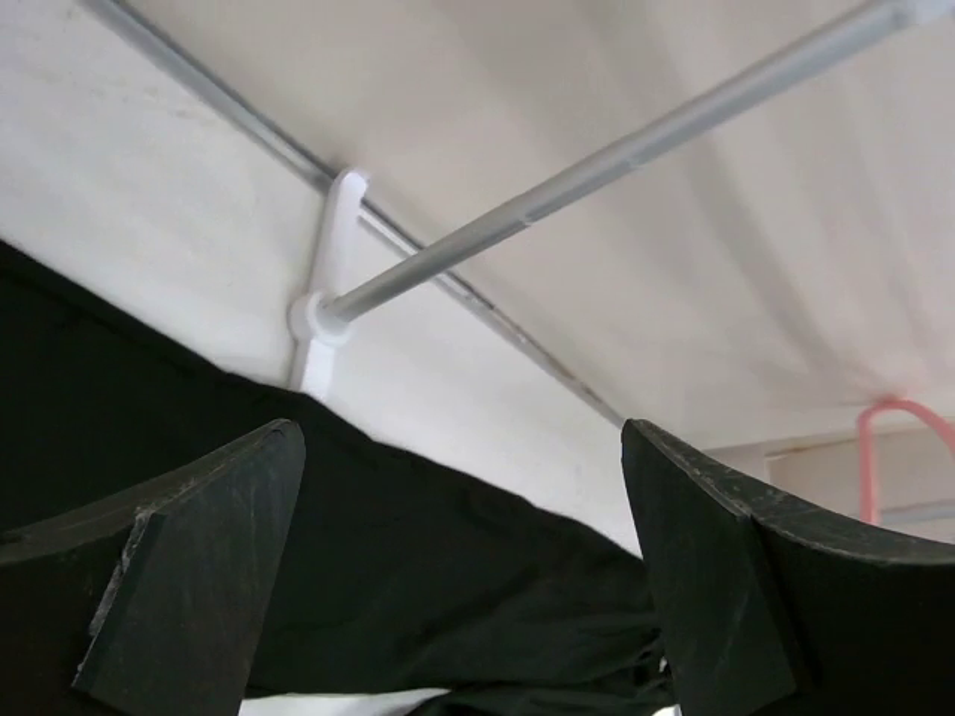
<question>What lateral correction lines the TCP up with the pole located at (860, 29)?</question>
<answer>Right: 0.189m.</answer>
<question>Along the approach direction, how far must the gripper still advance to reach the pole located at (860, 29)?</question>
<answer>Approx. 0.220m.</answer>
